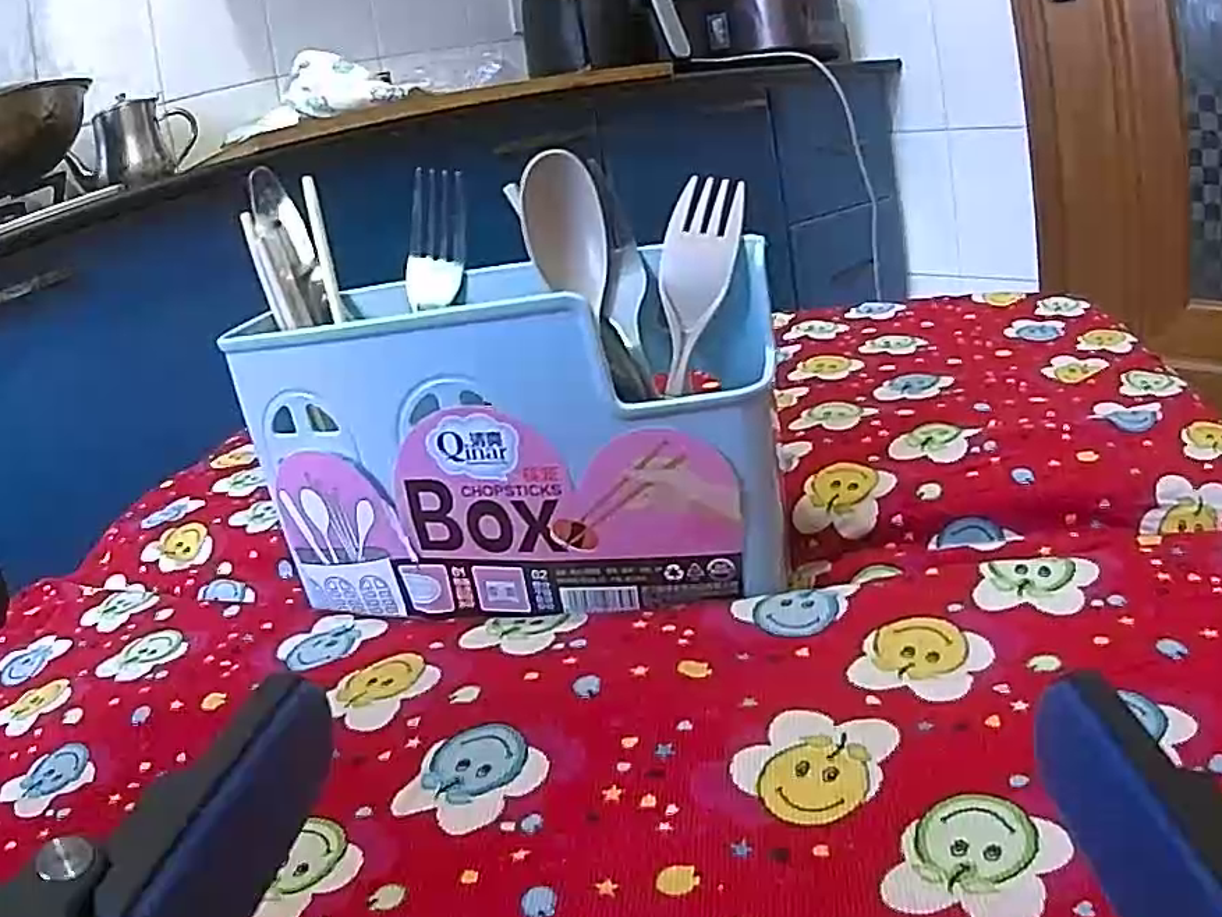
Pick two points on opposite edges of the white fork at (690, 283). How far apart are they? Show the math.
Real span: about 6.6 cm
Edge pixels: (671, 357), (718, 178)
Apparent span = sqrt((718 - 671)^2 + (357 - 178)^2) = 185 px
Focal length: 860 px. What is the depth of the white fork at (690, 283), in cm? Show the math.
Depth = focal length * real span / apparent span = 860 * 6.6 / 185 = 30.7 cm
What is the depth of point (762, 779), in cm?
19.2
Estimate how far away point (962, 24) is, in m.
1.419
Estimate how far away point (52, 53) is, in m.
0.916
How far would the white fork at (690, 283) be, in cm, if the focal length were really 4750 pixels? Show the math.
Depth = focal length * real span / apparent span = 4750 * 6.6 / 185 = 169.5 cm
